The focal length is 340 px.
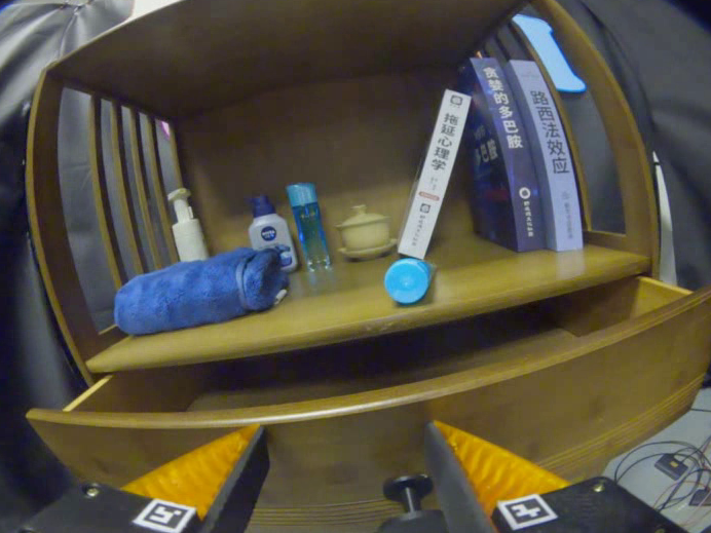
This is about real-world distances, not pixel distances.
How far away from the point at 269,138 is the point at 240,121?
6.9cm

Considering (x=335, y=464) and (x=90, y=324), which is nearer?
(x=335, y=464)

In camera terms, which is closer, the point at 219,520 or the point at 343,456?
the point at 219,520

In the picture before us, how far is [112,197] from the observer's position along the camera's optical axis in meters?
0.345

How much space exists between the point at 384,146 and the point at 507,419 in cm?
51.8

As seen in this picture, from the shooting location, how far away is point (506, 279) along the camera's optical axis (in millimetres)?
252

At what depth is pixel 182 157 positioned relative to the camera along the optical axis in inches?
20.42

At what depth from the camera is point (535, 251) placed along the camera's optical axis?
330 millimetres

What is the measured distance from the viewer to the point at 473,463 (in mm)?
94

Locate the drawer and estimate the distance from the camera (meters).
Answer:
(404,402), 0.135 meters

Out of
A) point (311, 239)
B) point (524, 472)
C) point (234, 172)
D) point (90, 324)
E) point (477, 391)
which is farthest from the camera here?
point (234, 172)

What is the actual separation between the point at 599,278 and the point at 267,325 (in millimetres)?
272

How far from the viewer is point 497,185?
1.193ft

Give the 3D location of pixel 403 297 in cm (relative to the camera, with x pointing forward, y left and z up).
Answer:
(23.3, -3.4, -2.4)

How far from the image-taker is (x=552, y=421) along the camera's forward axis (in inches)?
5.38

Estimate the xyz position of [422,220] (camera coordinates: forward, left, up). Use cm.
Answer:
(39.2, -8.0, 6.4)

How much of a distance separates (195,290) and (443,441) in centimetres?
24.7

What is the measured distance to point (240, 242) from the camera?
22.07 inches
